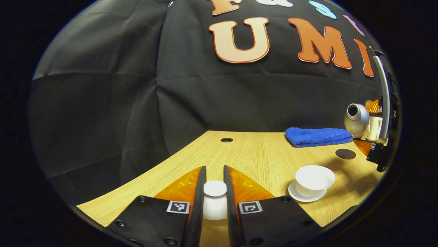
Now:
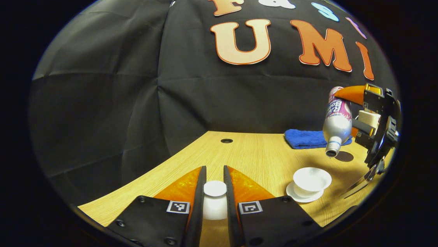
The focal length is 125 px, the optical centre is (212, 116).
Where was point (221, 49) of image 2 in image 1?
[219, 48]
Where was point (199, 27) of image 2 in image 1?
[197, 27]
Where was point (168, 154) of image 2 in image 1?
[167, 154]
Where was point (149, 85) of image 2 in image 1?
[148, 84]
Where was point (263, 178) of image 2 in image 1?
[262, 177]
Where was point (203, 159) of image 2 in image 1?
[202, 159]
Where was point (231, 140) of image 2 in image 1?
[231, 139]
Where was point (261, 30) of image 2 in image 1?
[259, 28]
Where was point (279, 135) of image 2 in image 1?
[280, 134]
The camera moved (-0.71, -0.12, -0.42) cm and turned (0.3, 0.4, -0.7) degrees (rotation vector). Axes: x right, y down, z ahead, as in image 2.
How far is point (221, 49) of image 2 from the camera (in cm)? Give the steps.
Match in image 1: (219, 48)
Lens distortion: too large to triangulate
Depth ≈ 56.2 cm
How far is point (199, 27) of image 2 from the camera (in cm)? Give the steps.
Match in image 1: (197, 27)
Lens distortion: too large to triangulate
Depth ≈ 55.4 cm
